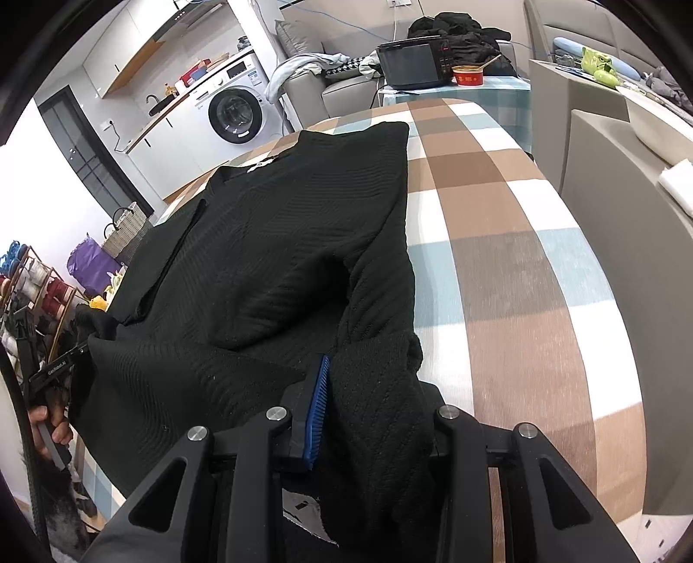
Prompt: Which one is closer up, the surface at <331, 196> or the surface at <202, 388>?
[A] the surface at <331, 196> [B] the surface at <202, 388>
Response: B

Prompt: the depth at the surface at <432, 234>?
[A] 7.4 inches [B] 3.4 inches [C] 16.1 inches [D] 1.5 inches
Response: A

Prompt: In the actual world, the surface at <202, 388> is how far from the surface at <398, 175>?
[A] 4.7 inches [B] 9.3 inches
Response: B

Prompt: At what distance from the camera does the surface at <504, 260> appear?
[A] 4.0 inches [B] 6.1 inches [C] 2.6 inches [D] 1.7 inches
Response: B

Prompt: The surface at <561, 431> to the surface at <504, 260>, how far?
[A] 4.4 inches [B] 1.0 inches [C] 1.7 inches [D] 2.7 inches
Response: A

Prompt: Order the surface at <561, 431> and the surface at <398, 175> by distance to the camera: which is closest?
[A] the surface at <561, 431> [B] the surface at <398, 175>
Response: A

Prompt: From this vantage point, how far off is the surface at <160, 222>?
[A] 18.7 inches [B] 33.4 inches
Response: A

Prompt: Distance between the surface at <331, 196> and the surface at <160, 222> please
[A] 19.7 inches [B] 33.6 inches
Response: A

